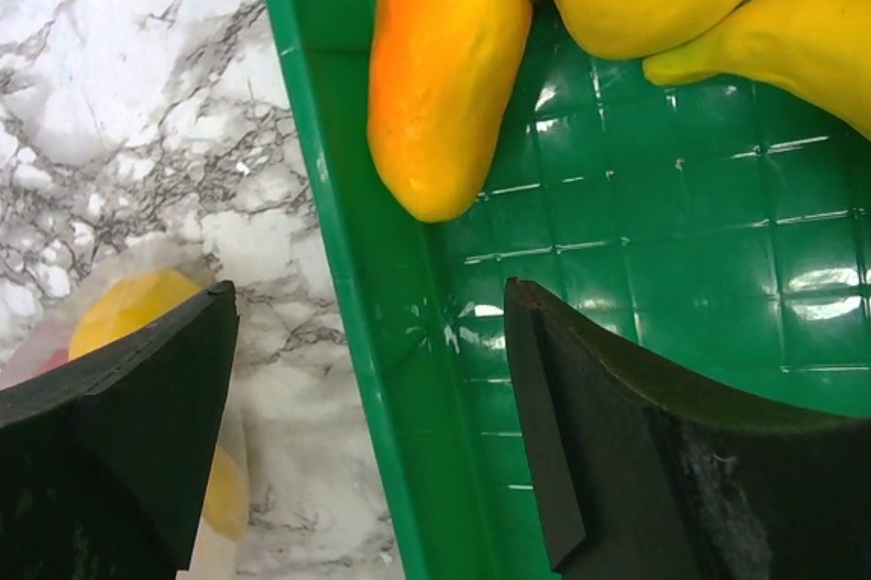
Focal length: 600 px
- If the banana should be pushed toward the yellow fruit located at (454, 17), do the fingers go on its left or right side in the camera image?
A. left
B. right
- B
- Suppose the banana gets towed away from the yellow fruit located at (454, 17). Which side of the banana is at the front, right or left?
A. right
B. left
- A
